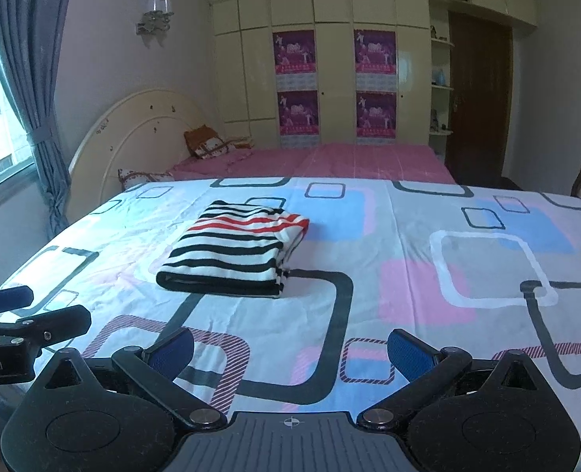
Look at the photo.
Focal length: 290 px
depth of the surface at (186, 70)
About 2.11 m.
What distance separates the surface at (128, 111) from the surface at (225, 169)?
About 0.81 m apart.
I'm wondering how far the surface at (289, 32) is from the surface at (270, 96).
Close to 0.70 m.
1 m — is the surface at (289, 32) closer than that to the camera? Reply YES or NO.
NO
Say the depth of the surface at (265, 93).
I'd say 2.71 m.
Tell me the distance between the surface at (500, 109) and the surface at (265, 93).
About 2.74 m apart.
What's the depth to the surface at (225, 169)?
2.04 m or so.
